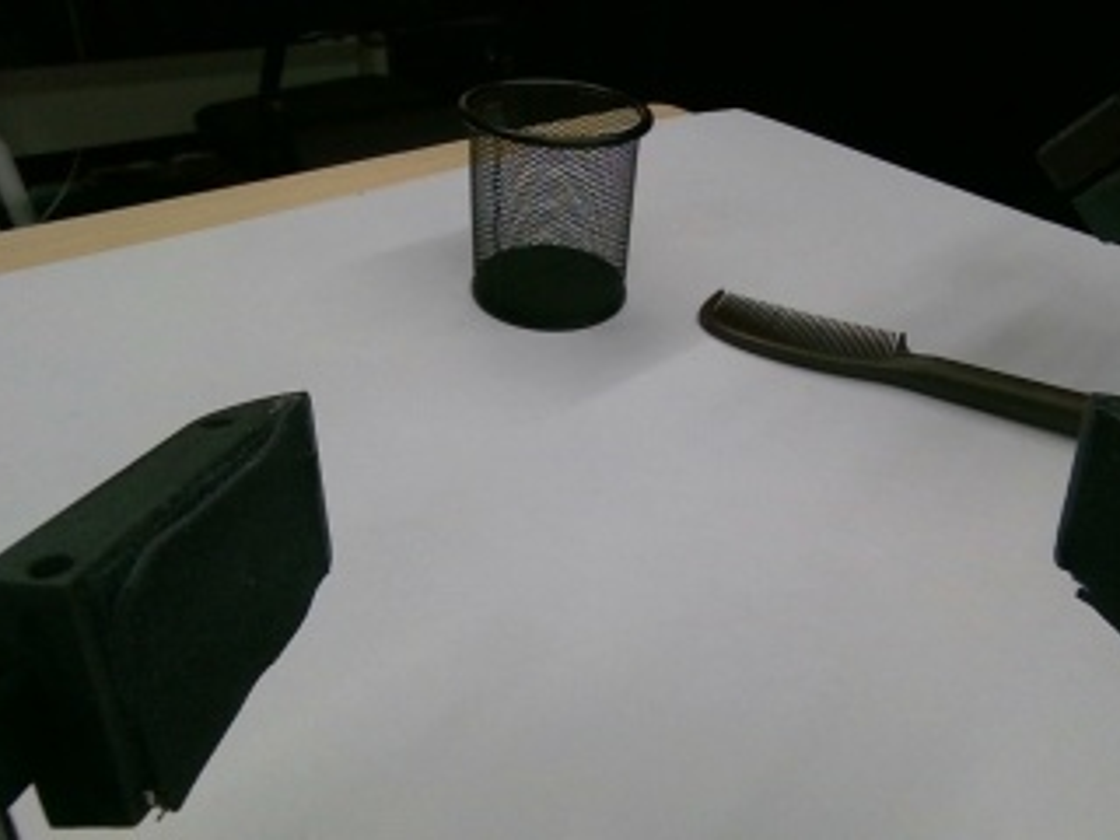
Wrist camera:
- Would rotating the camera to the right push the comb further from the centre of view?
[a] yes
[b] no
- b
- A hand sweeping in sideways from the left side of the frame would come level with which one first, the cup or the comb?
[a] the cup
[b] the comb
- a
